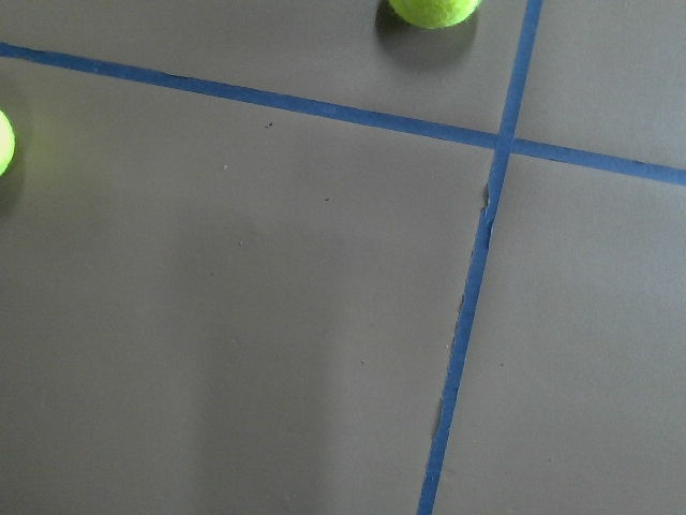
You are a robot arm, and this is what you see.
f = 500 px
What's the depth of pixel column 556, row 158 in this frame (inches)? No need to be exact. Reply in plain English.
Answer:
Pixel column 556, row 158 is at a depth of 13 inches.
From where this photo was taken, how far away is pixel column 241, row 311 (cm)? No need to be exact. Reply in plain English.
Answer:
The distance between the lens and pixel column 241, row 311 is 35 centimeters.
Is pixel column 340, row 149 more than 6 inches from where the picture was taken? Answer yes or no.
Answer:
yes
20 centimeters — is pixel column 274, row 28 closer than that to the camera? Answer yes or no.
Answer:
no
